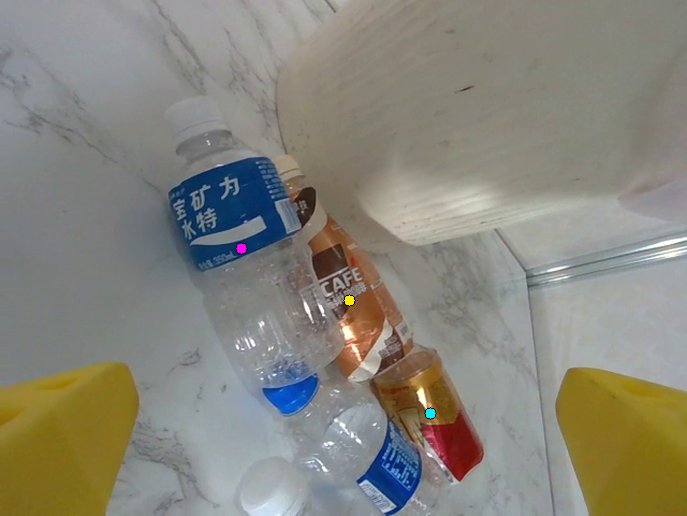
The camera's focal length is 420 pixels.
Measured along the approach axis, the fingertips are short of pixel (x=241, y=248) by 11.6 centimetres.
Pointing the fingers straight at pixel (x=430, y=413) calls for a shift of 6.4 centimetres right and 18.7 centimetres down.
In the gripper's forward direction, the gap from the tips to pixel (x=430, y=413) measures 15.0 centimetres.
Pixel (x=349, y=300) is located 17.9 centimetres from the end effector's fingertips.
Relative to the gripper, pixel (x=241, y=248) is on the left.
